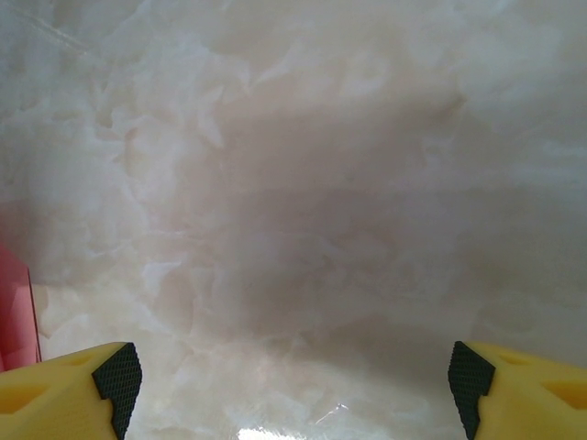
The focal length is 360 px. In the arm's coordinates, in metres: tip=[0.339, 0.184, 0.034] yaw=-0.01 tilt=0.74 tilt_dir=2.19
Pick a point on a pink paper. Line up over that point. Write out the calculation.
Pink paper: at (19, 336)
Spot straight below the gripper: (331, 343)
Offset right in the image ≈ -0.178 m
Offset up in the image ≈ -0.012 m
Image right, in the arm's axes = (cos(yaw), sin(yaw)) = (cos(-0.01), sin(-0.01)) = (1.000, -0.010)
Image up, in the arm's axes = (-sin(yaw), cos(yaw)) = (0.010, 1.000)
Move = offset right × image right + offset up × image up = -0.178 × (1.000, -0.010) + (-0.012) × (0.010, 1.000) = (-0.178, -0.010) m
Goal = tip + move = (0.339, 0.184) + (-0.178, -0.010) = (0.161, 0.174) m
Distance to move = √((-0.178)² + (-0.010)²) = 0.178 m
Lined up before moving (within 0.02 m)? 0.178 ≥ 0.02, so no
